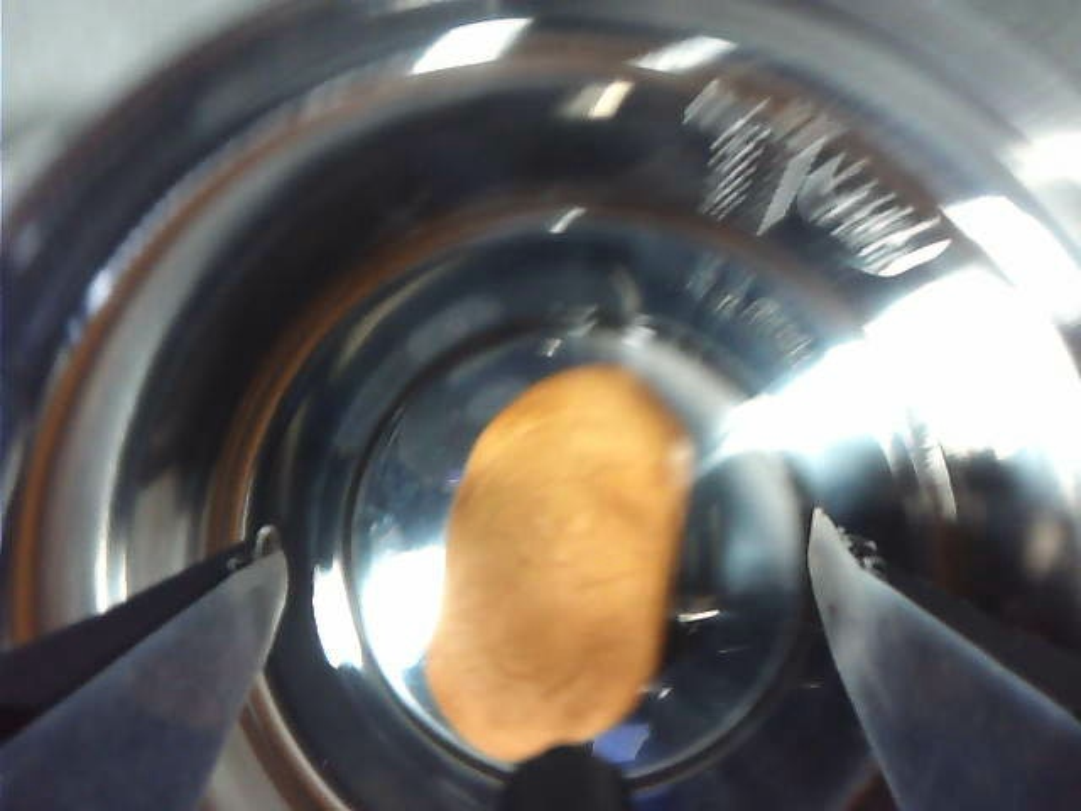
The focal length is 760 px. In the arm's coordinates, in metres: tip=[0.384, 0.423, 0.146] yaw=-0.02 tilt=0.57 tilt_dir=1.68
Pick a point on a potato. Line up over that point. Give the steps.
Potato: at (561, 556)
Going straight down, the gripper lands at: (562, 550)
Offset right in the image ≈ 0.000 m
Offset up in the image ≈ -0.001 m
Image right, in the arm's axes = (cos(yaw), sin(yaw)) = (cos(-0.02), sin(-0.02)) = (1.000, -0.020)
Image up, in the arm's axes = (-sin(yaw), cos(yaw)) = (0.020, 1.000)
Move = offset right × image right + offset up × image up = 0.000 × (1.000, -0.020) + (-0.001) × (0.020, 1.000) = (0.000, -0.001) m
Goal = tip + move = (0.384, 0.423) + (0.000, -0.001) = (0.384, 0.422) m
Length of the move = √(0.000² + (-0.001)²) = 0.001 m
Already lined up (within 0.02 m)? 0.001 < 0.02, so yes
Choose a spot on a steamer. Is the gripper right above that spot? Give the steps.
Steamer: at (847, 218)
Going straight down, the gripper lands at: (562, 550)
Offset right in the image ≈ 0.062 m
Offset up in the image ≈ 0.073 m
Image right, in the arm's axes = (cos(yaw), sin(yaw)) = (cos(-0.02), sin(-0.02)) = (1.000, -0.020)
Image up, in the arm's axes = (-sin(yaw), cos(yaw)) = (0.020, 1.000)
Move = offset right × image right + offset up × image up = 0.062 × (1.000, -0.020) + 0.073 × (0.020, 1.000) = (0.063, 0.072) m
Goal = tip + move = (0.384, 0.423) + (0.063, 0.072) = (0.447, 0.495) m
Length of the move = √(0.063² + 0.072²) = 0.096 m
Lined up (within 0.02 m)? 0.096 ≥ 0.02, so no
